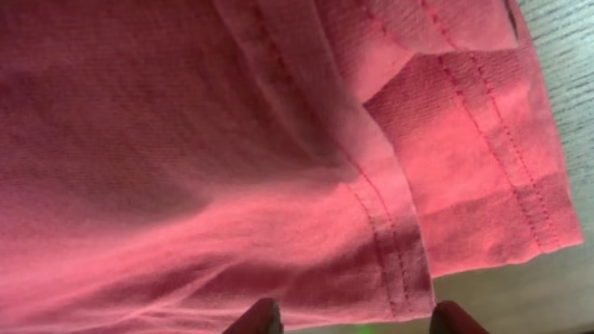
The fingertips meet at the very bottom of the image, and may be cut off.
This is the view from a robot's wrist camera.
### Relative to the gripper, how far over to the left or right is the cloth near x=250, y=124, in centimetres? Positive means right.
-2.4

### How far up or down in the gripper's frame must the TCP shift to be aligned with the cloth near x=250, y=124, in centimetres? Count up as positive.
4.0

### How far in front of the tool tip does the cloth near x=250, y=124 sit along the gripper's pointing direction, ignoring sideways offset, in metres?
0.019

